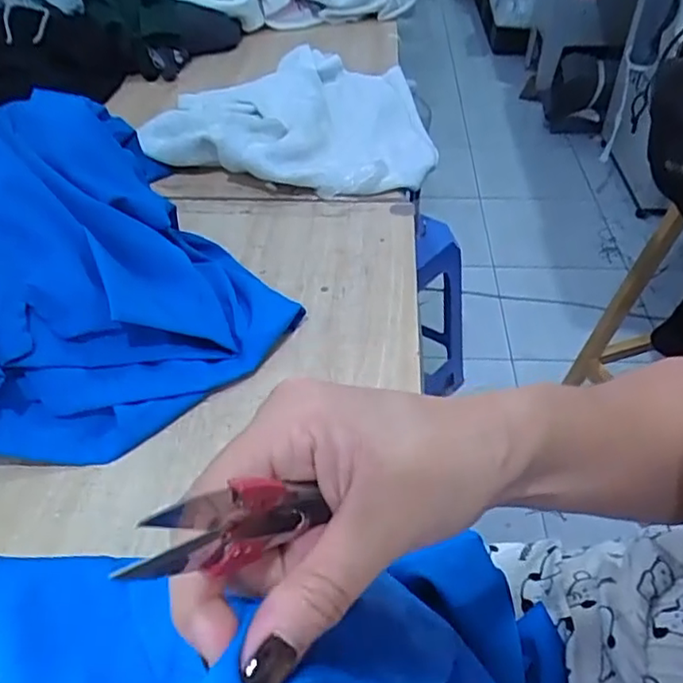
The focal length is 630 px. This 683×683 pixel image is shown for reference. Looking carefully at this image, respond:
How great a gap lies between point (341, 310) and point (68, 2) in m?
0.701

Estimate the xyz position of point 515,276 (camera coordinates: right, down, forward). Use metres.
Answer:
(0.503, -0.188, 1.824)

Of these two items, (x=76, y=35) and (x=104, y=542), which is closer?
(x=104, y=542)

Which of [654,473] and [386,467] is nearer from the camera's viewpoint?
[386,467]

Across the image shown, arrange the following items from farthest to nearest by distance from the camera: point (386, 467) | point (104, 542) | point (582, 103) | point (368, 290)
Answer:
point (582, 103) > point (368, 290) > point (104, 542) > point (386, 467)

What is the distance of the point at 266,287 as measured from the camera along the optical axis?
610mm

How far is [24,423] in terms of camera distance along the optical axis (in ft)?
1.547

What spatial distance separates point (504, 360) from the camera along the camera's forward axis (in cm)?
163.1

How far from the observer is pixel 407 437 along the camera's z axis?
194 mm

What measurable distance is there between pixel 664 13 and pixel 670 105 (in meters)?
0.878

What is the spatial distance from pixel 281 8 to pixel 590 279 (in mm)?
1180

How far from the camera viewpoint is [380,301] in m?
0.605

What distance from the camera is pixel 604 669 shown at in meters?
0.350

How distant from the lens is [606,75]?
215.4cm

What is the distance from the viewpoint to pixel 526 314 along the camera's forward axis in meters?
1.735

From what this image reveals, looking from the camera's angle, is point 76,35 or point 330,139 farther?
point 76,35

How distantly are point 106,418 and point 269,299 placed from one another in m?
0.185

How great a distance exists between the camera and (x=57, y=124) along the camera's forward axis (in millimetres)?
543

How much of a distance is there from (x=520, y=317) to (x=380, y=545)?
5.334 ft

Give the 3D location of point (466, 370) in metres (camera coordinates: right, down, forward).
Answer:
(0.323, 0.075, 1.627)

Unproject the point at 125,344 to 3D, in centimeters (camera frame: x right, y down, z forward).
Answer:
(-17.2, 0.2, 50.3)

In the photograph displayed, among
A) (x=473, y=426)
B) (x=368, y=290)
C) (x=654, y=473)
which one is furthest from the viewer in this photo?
(x=368, y=290)

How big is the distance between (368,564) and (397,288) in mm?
455
